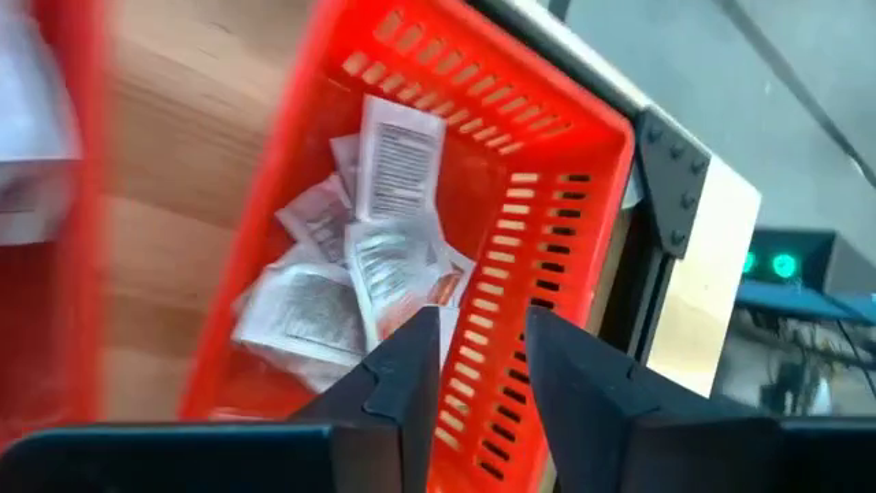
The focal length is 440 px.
[INFO] offset from gripper axis to the basket located at (415, 52): Left: 0.020 meters and up: 0.064 meters.
[INFO] the basket located at (415, 52) depth along approach from the gripper tips: 0.052 meters.
[INFO] Wrist-cam up/down from the gripper axis toward the thin white packet located at (315, 217): Up.
